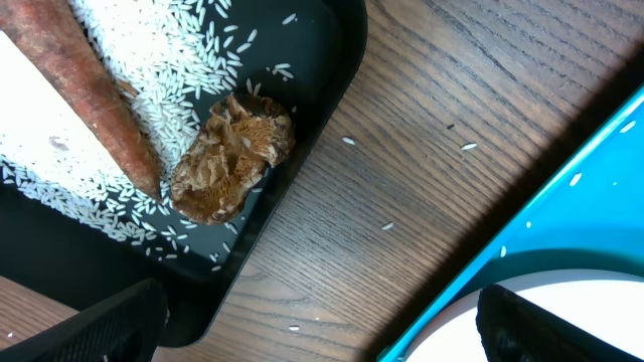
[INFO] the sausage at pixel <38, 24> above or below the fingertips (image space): above
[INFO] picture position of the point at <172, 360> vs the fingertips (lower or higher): lower
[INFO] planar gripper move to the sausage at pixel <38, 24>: left: 11.0 cm / up: 7.2 cm
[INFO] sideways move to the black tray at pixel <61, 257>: left: 13.9 cm
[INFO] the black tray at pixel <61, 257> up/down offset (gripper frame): down: 4.1 cm
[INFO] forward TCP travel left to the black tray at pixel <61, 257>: 6.6 cm
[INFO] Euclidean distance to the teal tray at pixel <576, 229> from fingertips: 14.1 cm
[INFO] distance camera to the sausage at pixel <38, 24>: 12.6 cm
